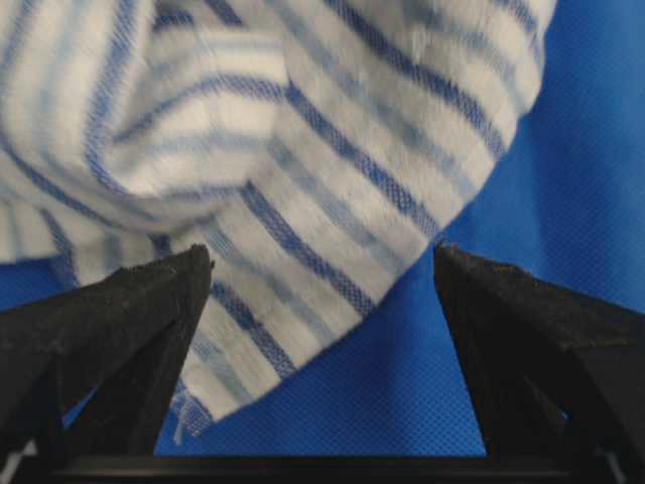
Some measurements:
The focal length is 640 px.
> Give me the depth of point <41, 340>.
Roughly 97 millimetres.
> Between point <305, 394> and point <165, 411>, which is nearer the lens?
Point <165, 411>.
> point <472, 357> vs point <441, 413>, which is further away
Point <441, 413>.
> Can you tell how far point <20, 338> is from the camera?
Roughly 97 millimetres.
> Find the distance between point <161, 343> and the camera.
Roughly 141 millimetres.
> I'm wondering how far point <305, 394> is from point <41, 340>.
Roughly 92 millimetres.
